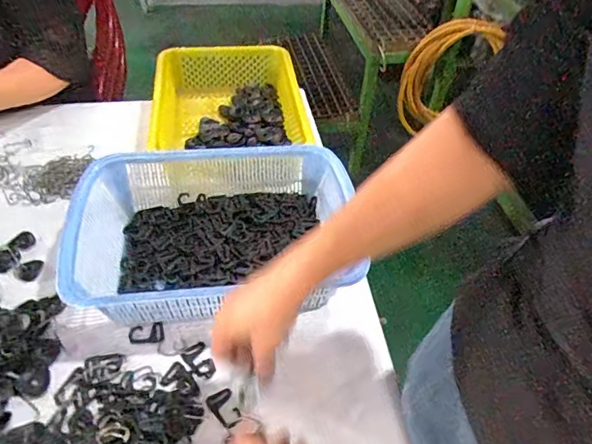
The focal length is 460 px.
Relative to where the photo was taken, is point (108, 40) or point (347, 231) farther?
point (108, 40)

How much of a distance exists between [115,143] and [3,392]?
538 mm

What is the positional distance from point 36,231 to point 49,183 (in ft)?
0.348

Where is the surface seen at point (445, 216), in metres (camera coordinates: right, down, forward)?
(0.123, -0.004, 0.382)

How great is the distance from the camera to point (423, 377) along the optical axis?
44.2 centimetres

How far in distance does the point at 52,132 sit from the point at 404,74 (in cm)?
99.5

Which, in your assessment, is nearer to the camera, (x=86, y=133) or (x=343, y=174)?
(x=343, y=174)

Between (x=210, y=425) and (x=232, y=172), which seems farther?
(x=232, y=172)

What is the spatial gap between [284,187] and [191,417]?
1.187ft

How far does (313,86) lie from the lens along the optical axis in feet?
5.178

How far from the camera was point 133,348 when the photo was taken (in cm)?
56.4

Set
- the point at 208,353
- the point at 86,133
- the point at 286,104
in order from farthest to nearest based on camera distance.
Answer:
1. the point at 286,104
2. the point at 86,133
3. the point at 208,353

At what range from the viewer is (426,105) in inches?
60.32

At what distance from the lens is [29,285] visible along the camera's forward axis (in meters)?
0.629

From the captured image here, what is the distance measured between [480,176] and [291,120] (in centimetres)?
68.4

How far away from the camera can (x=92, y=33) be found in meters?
1.099

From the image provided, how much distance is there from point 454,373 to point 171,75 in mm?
772

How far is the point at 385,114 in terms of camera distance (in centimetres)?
152.9

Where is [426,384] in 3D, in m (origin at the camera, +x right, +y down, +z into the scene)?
(0.122, 0.151, 0.432)

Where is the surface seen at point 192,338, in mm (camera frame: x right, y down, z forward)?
(-128, 145, 576)

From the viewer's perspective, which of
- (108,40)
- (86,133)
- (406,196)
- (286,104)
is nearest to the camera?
(406,196)

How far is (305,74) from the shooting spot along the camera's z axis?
5.143ft

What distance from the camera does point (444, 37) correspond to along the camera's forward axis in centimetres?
134.6
